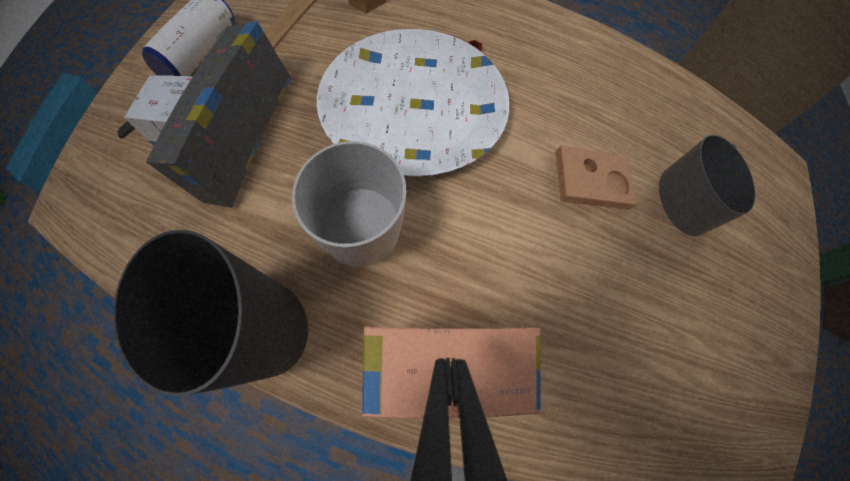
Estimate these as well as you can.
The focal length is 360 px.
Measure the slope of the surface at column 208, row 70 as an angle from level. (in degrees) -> Roughly 11°.
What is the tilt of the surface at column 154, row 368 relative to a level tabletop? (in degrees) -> Roughly 90°.
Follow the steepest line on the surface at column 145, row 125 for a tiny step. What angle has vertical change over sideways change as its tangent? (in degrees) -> Roughly 90°.
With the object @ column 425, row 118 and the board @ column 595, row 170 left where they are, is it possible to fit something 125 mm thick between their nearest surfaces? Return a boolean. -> False
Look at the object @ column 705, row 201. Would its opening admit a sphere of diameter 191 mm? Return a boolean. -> False
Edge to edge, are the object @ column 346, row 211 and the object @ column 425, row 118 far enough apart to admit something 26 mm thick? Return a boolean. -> False
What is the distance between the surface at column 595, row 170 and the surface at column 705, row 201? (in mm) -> Roughly 122 mm.
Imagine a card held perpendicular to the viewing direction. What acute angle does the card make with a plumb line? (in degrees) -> Roughly 73°.
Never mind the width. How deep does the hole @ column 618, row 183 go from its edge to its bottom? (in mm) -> Roughly 5 mm.
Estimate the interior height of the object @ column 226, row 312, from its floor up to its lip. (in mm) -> Roughly 132 mm.
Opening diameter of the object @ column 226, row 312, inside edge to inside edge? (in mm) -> Roughly 85 mm.
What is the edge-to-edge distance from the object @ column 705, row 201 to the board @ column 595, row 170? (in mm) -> Roughly 48 mm.
